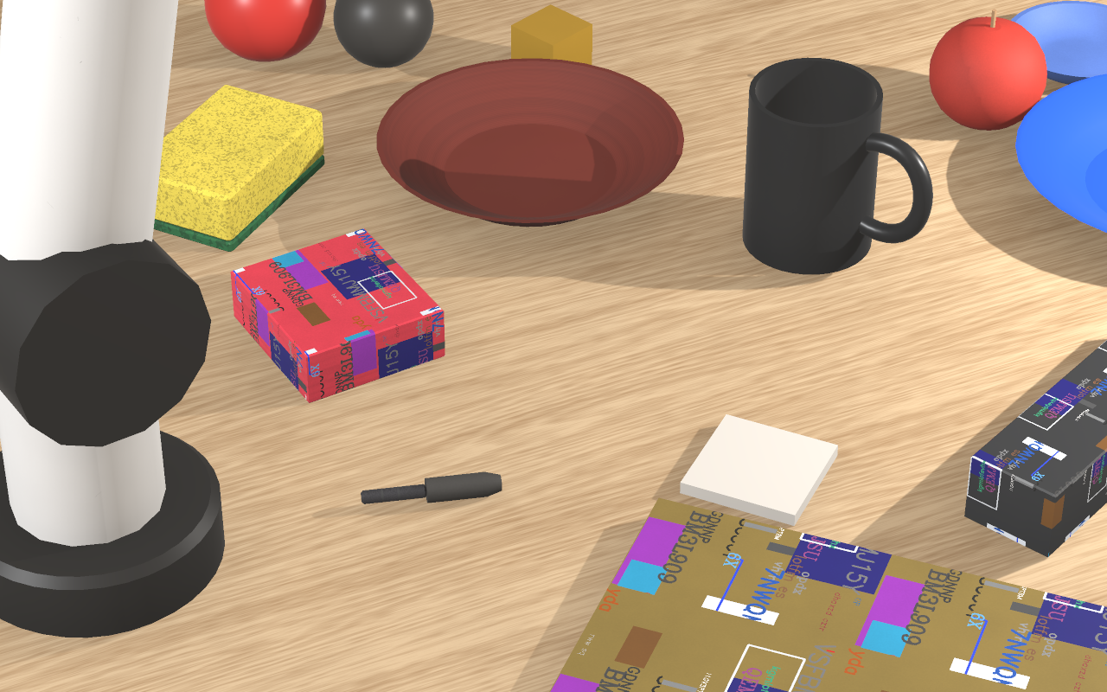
Q1. Checking: how far is the spot at (689, 242) from my camera right now in feet? No need to be exact. Number only.
A1. 5

Q2. Judge whether the sponge at (234, 165) lies more than 12 ft away from the camera. Write 1 for yes and 0 for no.
A2. 0

Q3. I'd like the distance from the camera to the tile at (759, 470). In feet, please. No need to be exact. Number only.
A3. 4

